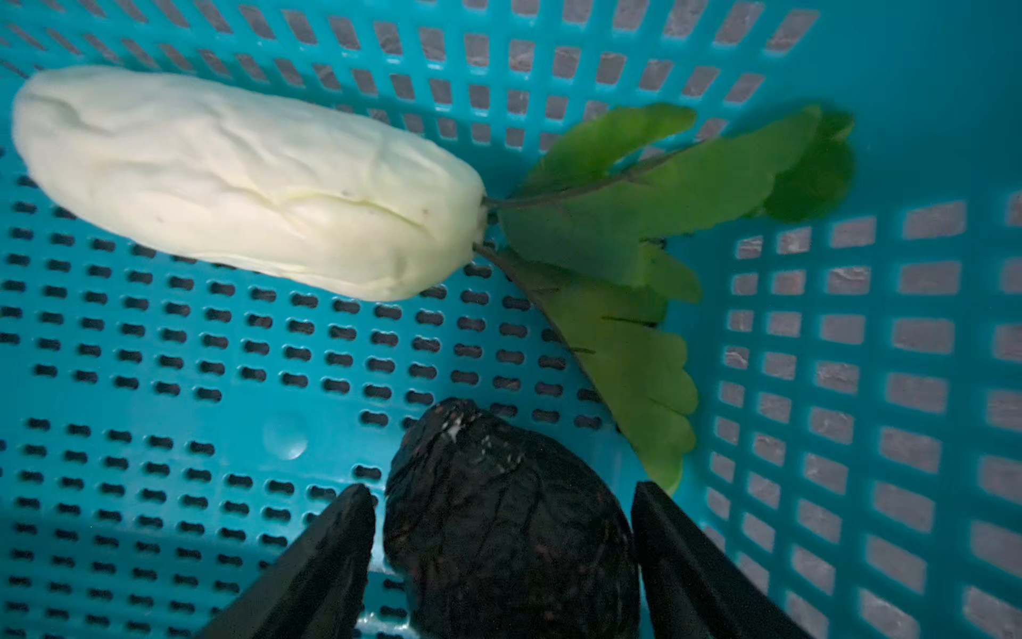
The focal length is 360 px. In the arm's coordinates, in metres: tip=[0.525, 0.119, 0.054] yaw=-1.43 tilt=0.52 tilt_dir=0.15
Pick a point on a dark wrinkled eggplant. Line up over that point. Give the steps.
Dark wrinkled eggplant: at (509, 526)
Where the gripper would land: (498, 509)
Offset right in the image ≈ 0.002 m
Offset up in the image ≈ 0.006 m, after correcting for the viewing angle (in raw pixels, the point is below the landing spot)
Image right, in the arm's axes = (cos(yaw), sin(yaw)) = (cos(-1.43), sin(-1.43)) = (0.140, -0.990)
Image up, in the arm's axes = (-sin(yaw), cos(yaw)) = (0.990, 0.140)
Move = offset right × image right + offset up × image up = 0.002 × (0.140, -0.990) + 0.006 × (0.990, 0.140) = (0.006, -0.001) m
New position = tip + move = (0.525, 0.119) + (0.006, -0.001) = (0.531, 0.118) m
Length of the move = √(0.006² + (-0.001)²) = 0.006 m
Lined up already (within 0.02 m)? 0.006 < 0.02, so yes
